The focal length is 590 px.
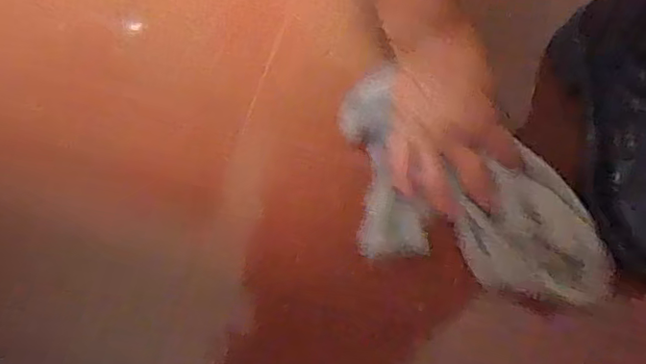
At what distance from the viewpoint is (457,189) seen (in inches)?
18.15

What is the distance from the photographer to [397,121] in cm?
47.1

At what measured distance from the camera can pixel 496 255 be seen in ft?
1.507

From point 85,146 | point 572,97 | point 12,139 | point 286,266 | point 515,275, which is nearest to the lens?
point 515,275

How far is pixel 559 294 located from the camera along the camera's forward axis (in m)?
0.450

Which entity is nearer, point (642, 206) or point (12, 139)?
point (642, 206)

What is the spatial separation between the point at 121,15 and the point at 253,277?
464mm

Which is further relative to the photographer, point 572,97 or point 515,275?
point 572,97

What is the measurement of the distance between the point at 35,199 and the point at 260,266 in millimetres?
393

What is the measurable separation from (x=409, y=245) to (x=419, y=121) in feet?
0.318

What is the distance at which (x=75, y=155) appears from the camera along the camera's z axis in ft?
2.457

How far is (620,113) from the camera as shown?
0.469 metres

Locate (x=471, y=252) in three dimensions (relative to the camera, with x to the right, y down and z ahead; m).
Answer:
(0.117, 0.056, 0.466)

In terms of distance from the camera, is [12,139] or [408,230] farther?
[12,139]

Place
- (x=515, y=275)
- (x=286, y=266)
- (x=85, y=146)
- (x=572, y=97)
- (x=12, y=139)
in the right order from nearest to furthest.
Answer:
(x=515, y=275) < (x=572, y=97) < (x=12, y=139) < (x=85, y=146) < (x=286, y=266)

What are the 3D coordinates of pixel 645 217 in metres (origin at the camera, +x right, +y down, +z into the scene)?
(0.252, 0.027, 0.461)

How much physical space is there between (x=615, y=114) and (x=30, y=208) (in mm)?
642

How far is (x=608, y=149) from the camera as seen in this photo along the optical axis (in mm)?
479

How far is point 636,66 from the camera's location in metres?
0.453

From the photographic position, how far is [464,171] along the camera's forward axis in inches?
18.09

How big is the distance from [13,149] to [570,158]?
0.607m

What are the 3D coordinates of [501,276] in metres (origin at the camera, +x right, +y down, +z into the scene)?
(0.139, 0.074, 0.460)

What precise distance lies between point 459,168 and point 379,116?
3.37 inches
